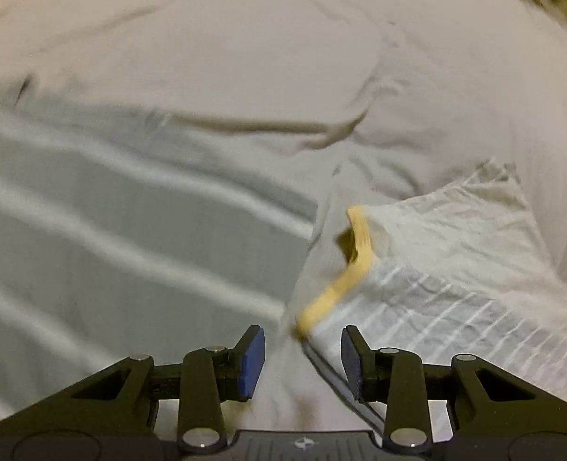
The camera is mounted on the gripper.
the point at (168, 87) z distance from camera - 0.320 metres
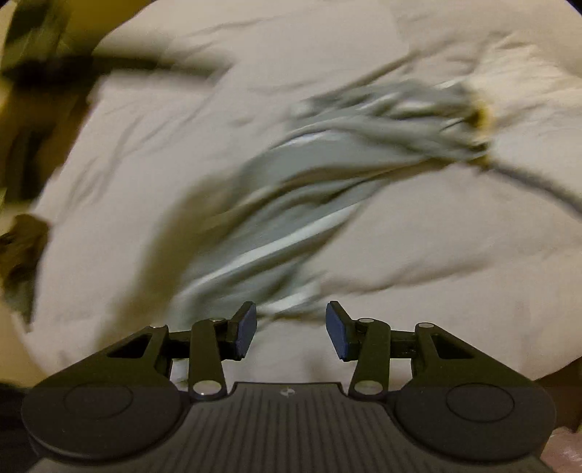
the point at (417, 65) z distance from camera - 0.293 metres
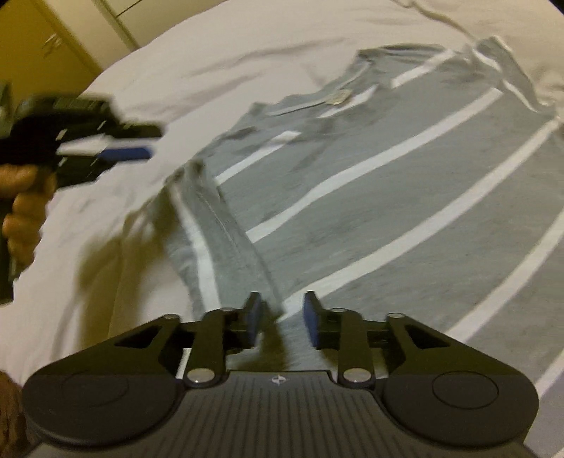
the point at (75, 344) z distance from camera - 0.198 metres
